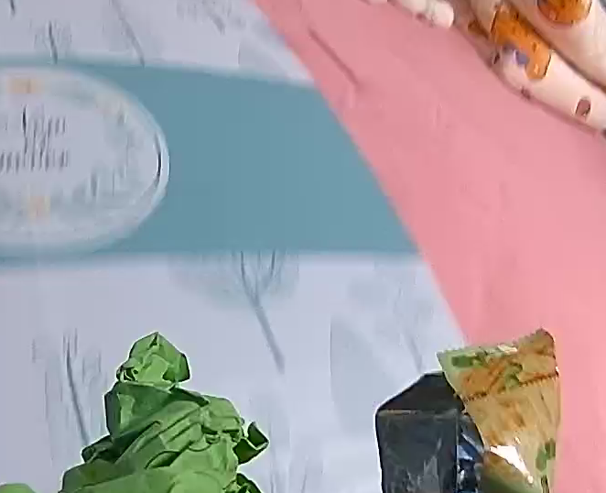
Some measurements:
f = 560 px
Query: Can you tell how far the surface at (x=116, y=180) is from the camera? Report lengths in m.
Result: 0.376 m.
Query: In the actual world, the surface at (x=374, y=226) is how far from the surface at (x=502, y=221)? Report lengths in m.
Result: 0.558 m.
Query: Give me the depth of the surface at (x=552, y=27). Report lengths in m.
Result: 1.497 m.
